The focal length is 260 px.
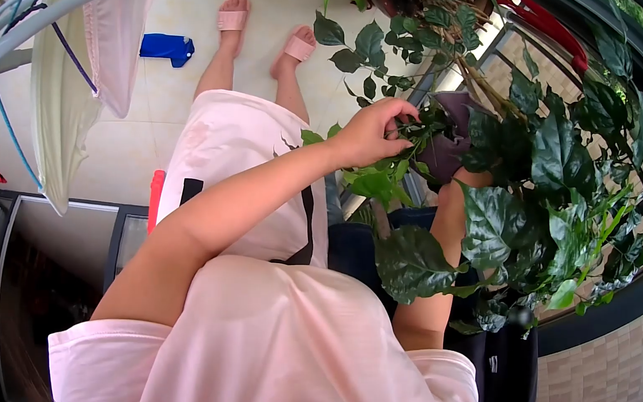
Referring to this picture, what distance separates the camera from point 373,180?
0.247 meters

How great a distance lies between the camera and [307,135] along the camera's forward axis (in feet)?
1.160

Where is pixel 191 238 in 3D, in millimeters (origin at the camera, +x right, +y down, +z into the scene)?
(-117, 34, 208)

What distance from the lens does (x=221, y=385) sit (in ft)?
0.387

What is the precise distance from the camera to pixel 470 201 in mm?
168

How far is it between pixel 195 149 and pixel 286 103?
0.344m

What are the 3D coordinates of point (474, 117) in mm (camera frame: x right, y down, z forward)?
(159, -88, 220)

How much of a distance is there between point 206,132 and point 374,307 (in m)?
0.420

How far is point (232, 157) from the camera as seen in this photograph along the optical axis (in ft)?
1.547

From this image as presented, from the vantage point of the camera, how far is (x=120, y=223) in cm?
130.4

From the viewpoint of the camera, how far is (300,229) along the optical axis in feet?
1.376

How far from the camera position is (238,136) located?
49.1 cm

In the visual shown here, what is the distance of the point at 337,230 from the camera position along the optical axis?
53.5 centimetres

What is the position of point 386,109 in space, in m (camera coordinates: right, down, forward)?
(0.081, -0.114, 0.296)
